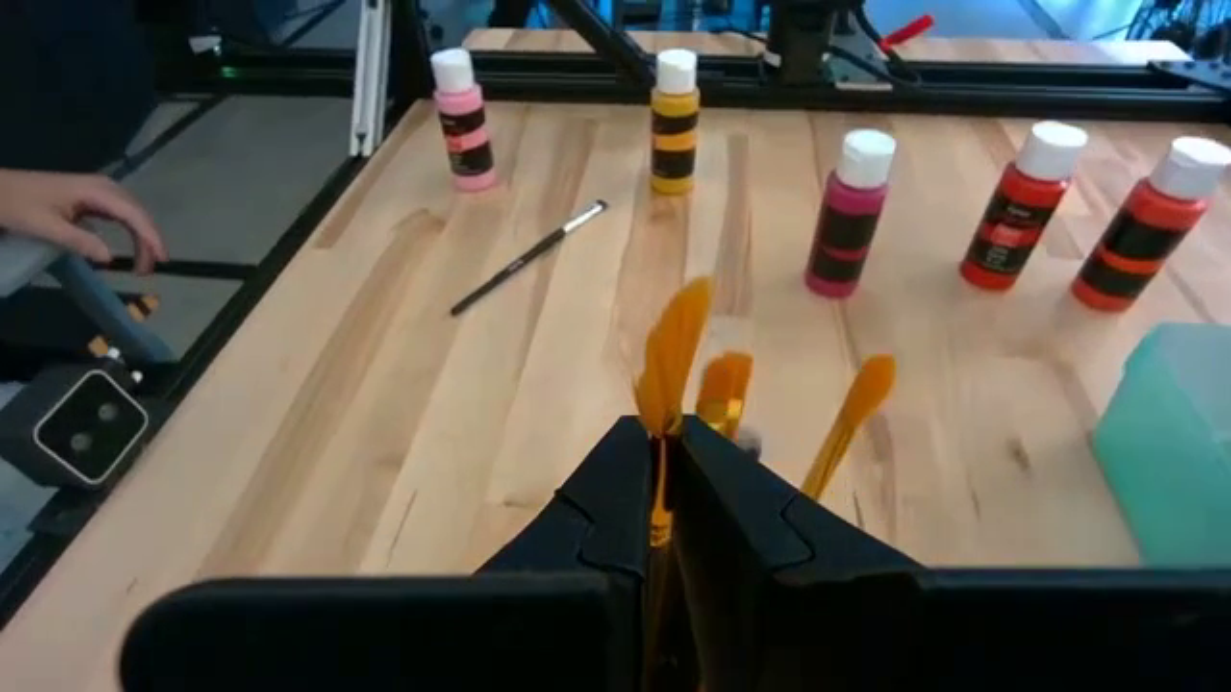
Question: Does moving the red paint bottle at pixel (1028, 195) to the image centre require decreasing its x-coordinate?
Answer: yes

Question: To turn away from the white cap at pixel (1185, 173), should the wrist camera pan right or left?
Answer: left

